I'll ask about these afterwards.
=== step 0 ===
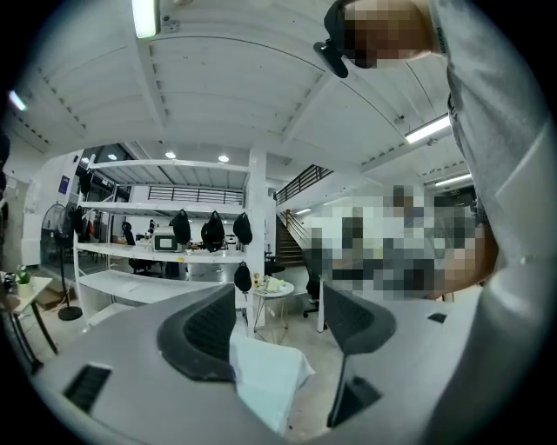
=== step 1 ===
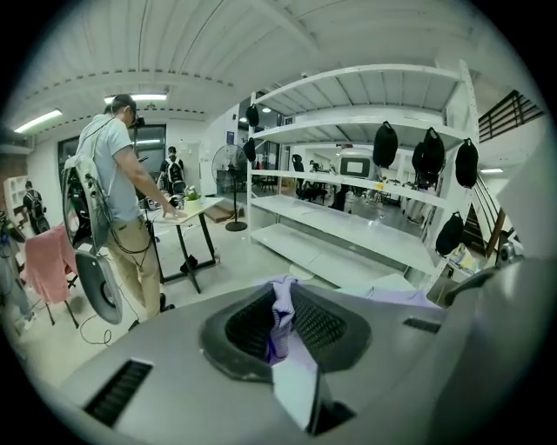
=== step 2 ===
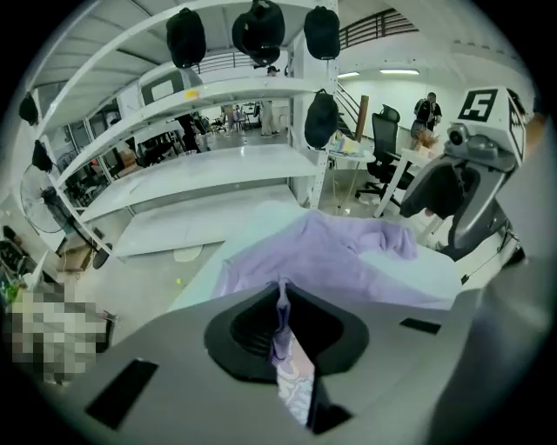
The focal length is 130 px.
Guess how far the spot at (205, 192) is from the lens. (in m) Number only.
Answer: 1.26
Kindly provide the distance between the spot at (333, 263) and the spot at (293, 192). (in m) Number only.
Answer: 1.19
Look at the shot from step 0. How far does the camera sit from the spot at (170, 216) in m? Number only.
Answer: 1.37
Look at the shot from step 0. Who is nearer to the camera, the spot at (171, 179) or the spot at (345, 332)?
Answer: spot at (345, 332)
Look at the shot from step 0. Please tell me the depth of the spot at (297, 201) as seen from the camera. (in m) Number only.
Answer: 5.51
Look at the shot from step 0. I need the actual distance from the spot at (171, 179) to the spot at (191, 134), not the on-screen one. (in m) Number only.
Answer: 0.81
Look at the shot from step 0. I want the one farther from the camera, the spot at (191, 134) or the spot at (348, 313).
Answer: spot at (191, 134)
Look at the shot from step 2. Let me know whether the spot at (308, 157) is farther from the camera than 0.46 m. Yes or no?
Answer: Yes
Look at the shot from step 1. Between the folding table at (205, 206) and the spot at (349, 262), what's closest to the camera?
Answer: folding table at (205, 206)
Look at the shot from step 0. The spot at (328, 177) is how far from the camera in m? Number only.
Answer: 3.60
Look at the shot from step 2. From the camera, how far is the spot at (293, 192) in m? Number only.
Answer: 1.34
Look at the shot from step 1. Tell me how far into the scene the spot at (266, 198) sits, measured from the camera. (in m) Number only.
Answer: 1.78
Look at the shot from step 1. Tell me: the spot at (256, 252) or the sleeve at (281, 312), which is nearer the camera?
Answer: sleeve at (281, 312)
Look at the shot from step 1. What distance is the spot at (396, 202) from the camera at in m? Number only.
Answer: 3.85
